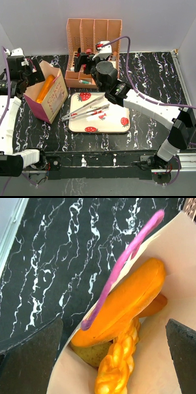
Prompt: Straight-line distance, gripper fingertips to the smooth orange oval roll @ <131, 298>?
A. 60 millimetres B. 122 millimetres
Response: B

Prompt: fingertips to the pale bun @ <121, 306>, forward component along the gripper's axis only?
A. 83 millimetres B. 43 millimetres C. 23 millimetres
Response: A

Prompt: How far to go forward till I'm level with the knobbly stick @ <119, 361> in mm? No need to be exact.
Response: 9 millimetres

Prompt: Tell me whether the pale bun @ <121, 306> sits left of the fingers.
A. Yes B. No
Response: B

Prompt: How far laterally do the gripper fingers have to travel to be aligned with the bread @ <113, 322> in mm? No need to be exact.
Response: 2 millimetres to the left

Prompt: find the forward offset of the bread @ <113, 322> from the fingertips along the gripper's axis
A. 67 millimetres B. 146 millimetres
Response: A

